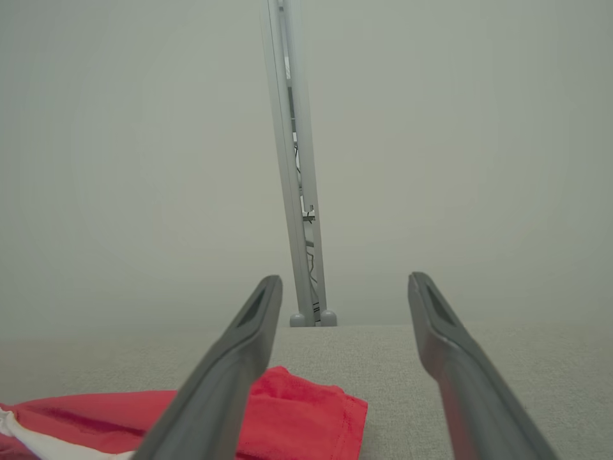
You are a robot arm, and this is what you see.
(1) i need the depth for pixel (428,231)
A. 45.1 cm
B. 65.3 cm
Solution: B.
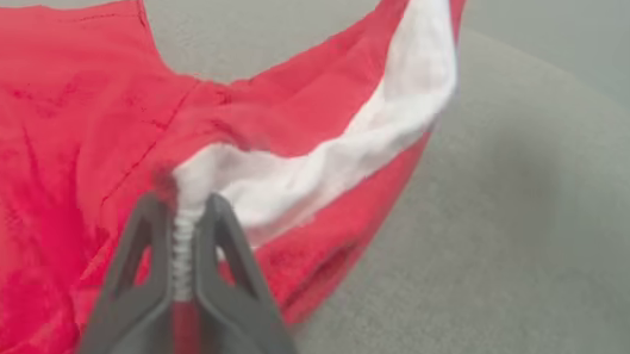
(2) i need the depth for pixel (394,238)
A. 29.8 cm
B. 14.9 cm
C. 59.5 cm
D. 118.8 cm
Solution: A.
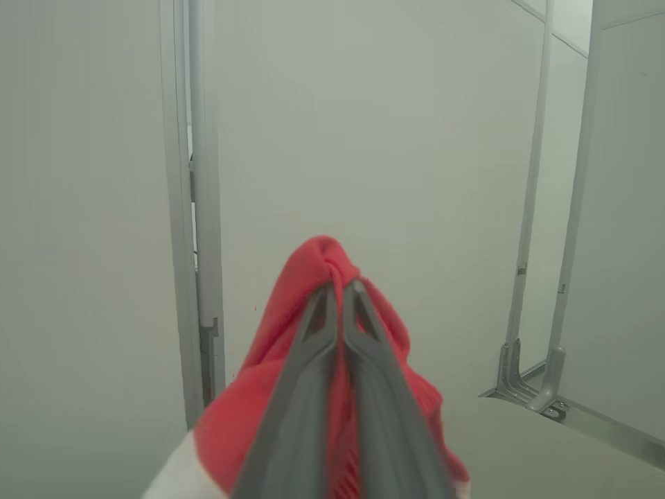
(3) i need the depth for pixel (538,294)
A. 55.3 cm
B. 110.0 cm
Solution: B.
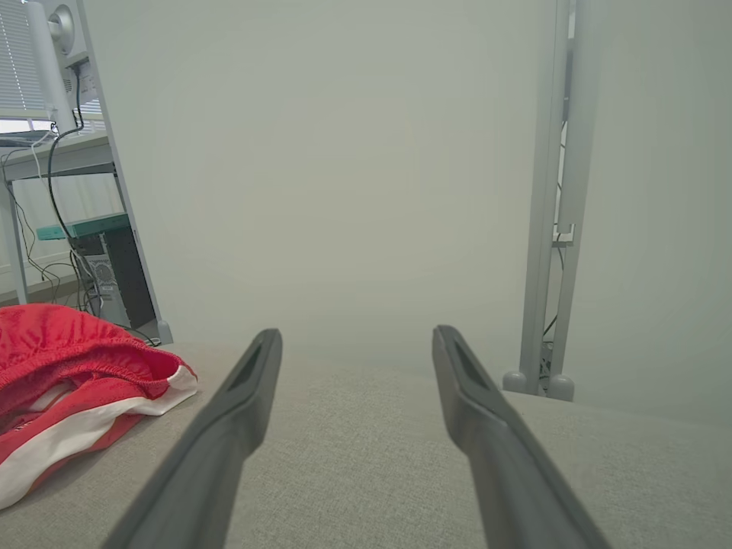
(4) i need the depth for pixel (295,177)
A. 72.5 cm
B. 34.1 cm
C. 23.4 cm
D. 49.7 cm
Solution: A.
